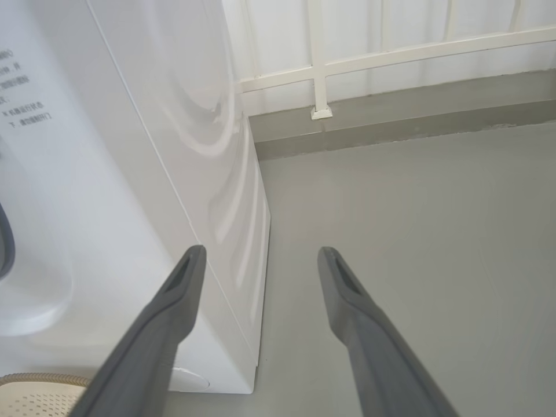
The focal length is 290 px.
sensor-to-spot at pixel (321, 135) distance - 68.8 centimeters
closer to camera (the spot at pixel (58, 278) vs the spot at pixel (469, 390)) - the spot at pixel (58, 278)
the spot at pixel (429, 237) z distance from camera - 49.6 centimeters
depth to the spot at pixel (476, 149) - 62.3 centimeters
